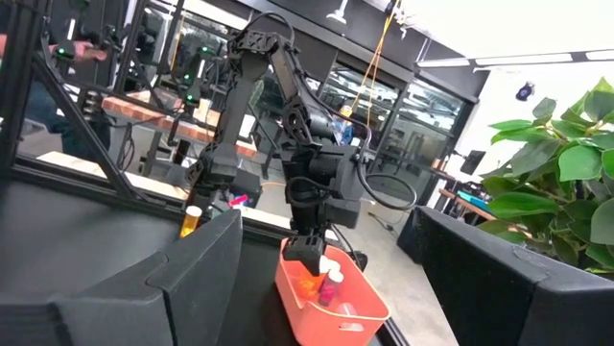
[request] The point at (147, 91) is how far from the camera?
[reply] 178.9 cm
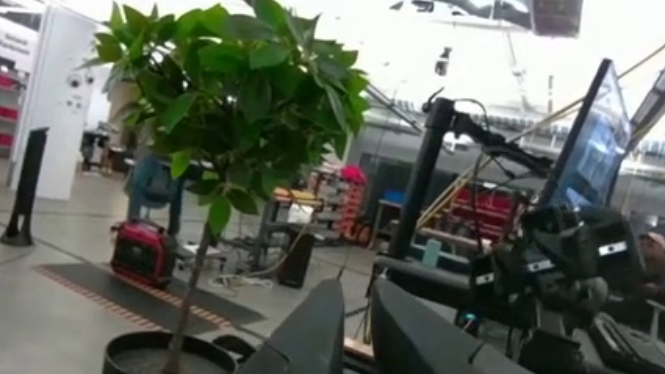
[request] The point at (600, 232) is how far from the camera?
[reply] 53.3 cm
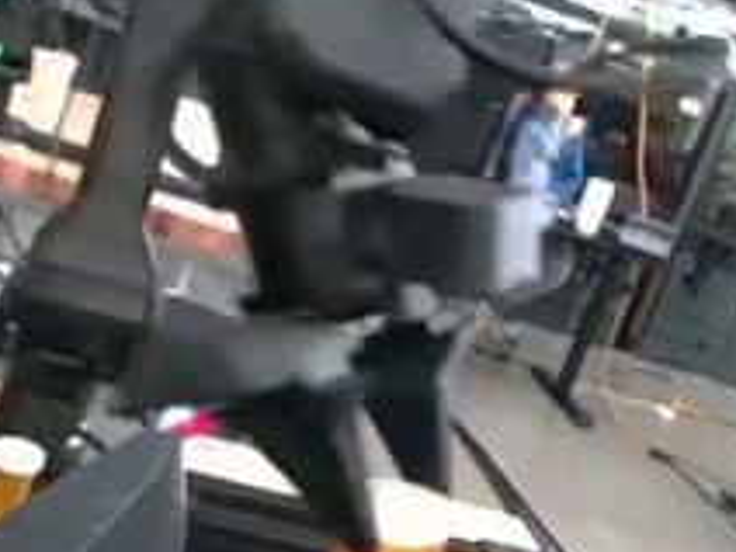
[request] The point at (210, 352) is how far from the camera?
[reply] 36.0 cm
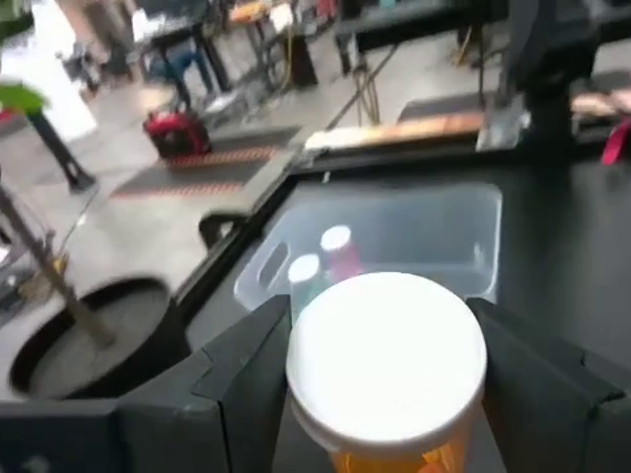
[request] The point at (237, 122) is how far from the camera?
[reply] 412.5 cm
